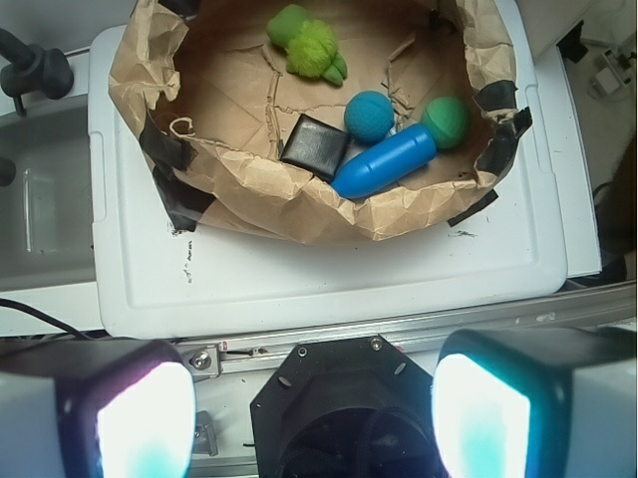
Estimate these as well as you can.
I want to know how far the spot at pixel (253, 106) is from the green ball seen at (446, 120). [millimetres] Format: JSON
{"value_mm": 169}
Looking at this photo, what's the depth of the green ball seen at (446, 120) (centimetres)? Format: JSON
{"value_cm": 27.3}
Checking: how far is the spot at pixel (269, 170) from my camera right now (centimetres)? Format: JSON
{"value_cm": 19.8}
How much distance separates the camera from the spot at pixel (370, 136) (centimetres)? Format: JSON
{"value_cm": 28.0}
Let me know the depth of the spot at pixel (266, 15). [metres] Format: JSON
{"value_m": 0.292}
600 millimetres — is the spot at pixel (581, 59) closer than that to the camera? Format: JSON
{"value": true}
